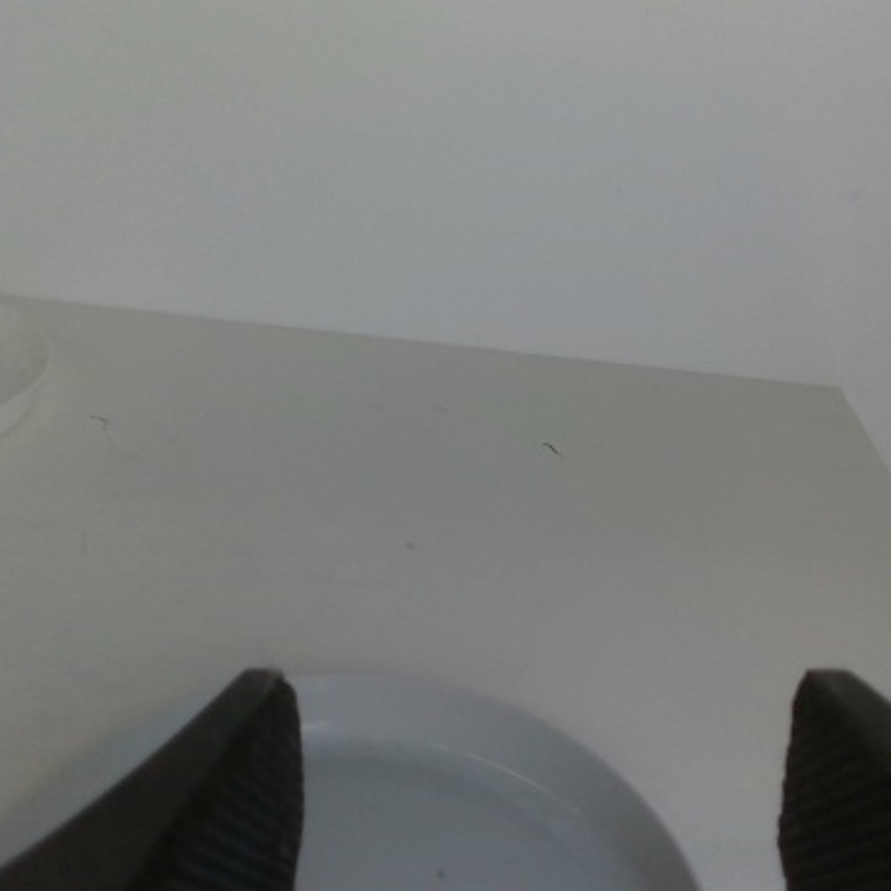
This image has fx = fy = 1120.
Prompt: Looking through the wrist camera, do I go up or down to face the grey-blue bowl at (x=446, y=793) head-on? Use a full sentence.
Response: In the wrist camera frame, the gripper points at the grey-blue bowl at (x=446, y=793) by going down.

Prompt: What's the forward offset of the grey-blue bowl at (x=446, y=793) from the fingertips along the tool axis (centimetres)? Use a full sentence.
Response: In the gripper's forward direction, the gap from the tips to the grey-blue bowl at (x=446, y=793) measures 17.5 cm.

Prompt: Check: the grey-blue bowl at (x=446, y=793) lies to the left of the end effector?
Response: Yes.

